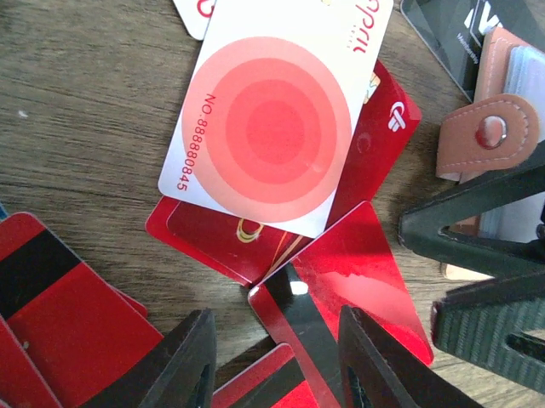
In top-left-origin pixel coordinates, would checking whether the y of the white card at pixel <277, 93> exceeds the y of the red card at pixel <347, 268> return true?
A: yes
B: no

B: no

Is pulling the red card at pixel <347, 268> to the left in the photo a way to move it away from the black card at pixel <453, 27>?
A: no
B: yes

B: yes

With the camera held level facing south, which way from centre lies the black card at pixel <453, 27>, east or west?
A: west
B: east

A: west

